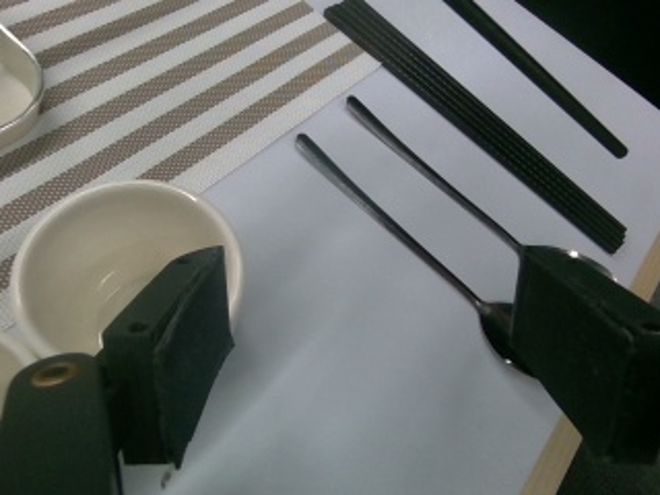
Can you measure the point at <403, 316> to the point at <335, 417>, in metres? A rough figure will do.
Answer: 0.06 metres
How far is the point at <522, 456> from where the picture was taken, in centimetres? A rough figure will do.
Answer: 21 centimetres
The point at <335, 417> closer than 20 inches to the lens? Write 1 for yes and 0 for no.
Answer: 1
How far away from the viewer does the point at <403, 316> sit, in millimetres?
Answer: 222 millimetres
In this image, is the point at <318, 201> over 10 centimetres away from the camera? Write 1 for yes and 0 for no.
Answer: 1
